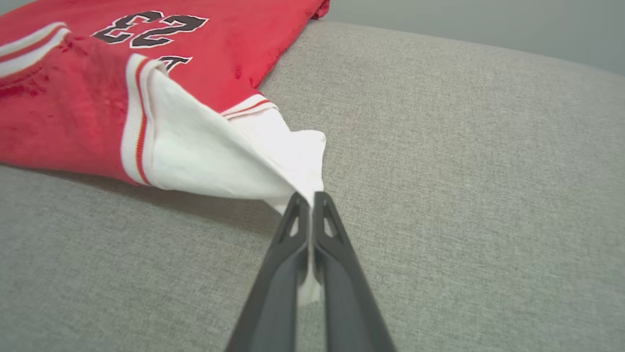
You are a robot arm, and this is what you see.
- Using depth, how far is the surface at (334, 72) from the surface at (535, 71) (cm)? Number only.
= 19.9
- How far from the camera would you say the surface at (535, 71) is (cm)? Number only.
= 27.9
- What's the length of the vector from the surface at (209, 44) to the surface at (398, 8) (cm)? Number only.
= 35.0
